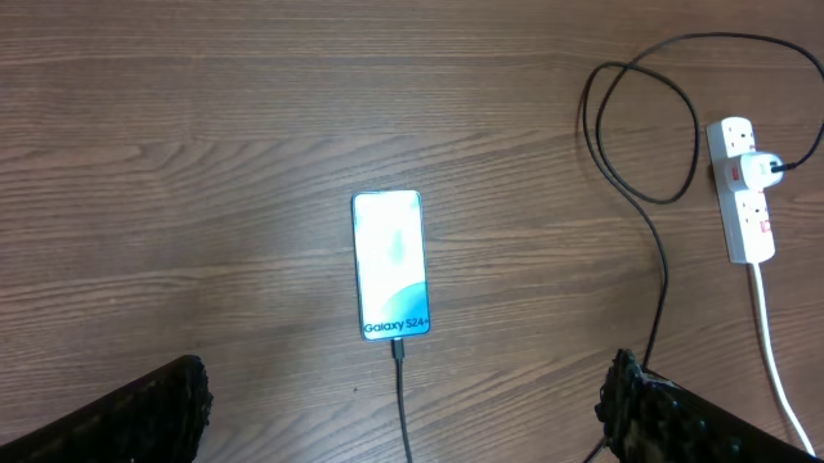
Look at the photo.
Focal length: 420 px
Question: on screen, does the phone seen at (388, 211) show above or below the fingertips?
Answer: Above.

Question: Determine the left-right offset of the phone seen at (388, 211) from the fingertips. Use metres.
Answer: Left by 0.027 m.

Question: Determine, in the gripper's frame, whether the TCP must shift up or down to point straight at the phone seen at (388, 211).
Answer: Down.

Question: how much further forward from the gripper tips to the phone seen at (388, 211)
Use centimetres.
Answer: 34.9 cm.

